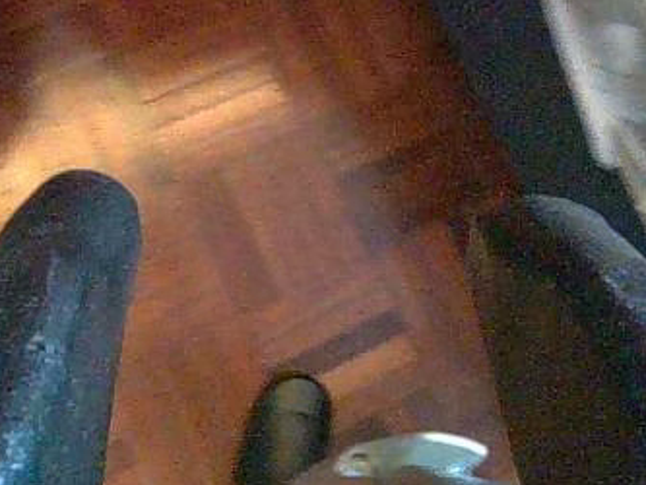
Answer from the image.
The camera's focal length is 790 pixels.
**the camera and pixel 216,154 less than 60 inches apart? (yes/no)**
yes

**How far does the camera sit from pixel 324,33?**
27.2 inches.

**Tell me whether the wood floor seen at 171,86 is closer to the camera than pixel 51,266. (yes/no)**
no

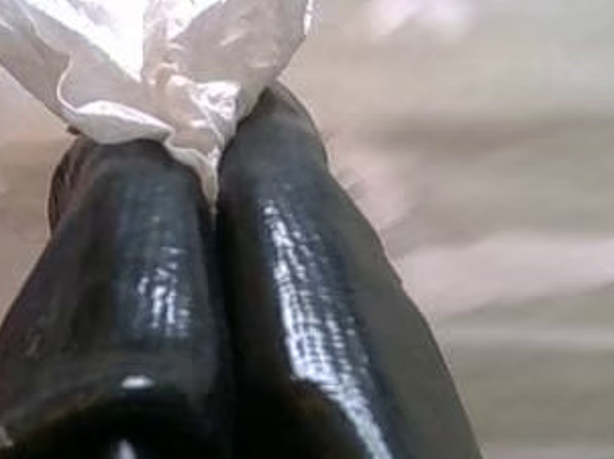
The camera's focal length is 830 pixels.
**the camera and pixel 496,384 less than 10 inches apart? (yes/no)**
yes

**How far does the camera sit from pixel 486,264?**
6.4 inches.

**Tell me whether pixel 566,396 is closer to the camera than pixel 182,145. (yes/no)**
no

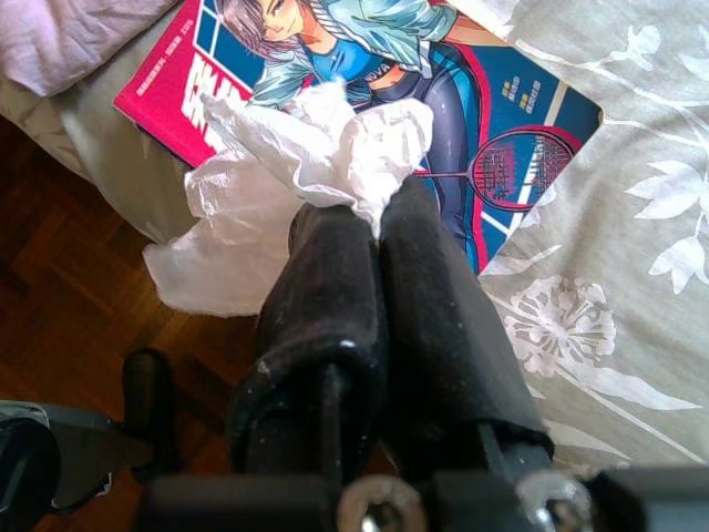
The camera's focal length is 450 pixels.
**the camera and pixel 199,226 less than 6.7 inches apart? (yes/no)**
yes

**How far does the camera sit from pixel 318,81?**
8.7 inches.

**Tell me whether pixel 695,201 is closer to the camera than pixel 351,169. (yes/no)**
no

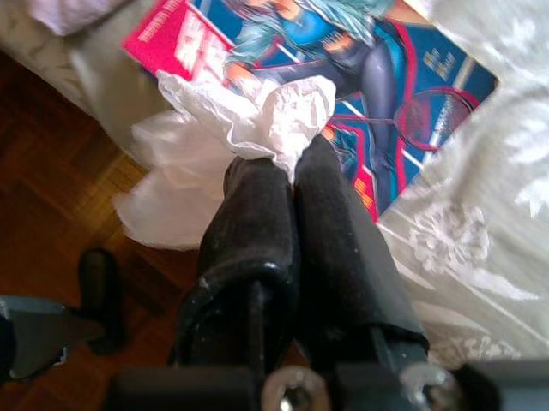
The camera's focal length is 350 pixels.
**the camera and the magazine seen at 377,68 less than 7 inches apart? (yes/no)**
no

**How far does the camera sit from pixel 142,307?**
27.0 inches.

**Tell me whether pixel 499,337 is closer to the camera than pixel 364,118. (yes/no)**
no

